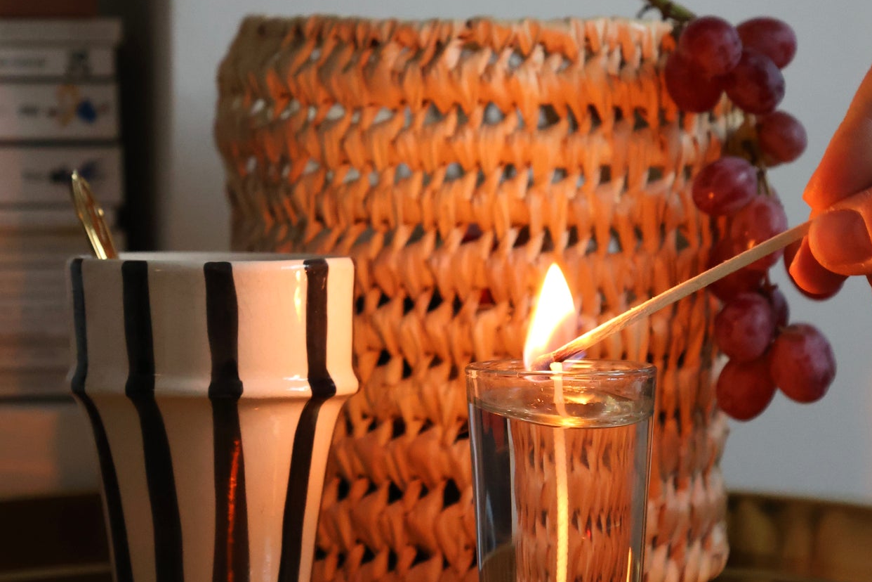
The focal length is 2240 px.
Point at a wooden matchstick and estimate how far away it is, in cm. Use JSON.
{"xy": [672, 296], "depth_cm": 61.1}
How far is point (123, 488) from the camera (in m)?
0.632
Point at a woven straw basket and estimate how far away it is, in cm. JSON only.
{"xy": [477, 260], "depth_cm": 69.3}
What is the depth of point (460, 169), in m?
0.702
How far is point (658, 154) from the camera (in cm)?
70.6
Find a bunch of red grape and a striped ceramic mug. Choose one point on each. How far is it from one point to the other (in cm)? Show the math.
Bunch of red grape: pixel (750, 211), depth ≈ 70.0 cm
Striped ceramic mug: pixel (213, 429), depth ≈ 61.9 cm
Gap in the image plane ≈ 16.8 cm
Depth gap = 70.0 − 61.9 = 8.1 cm
Straight-line distance = √(gap in the image plane² + depth gap²) = √(16.8² + 8.1²) = 18.7 cm
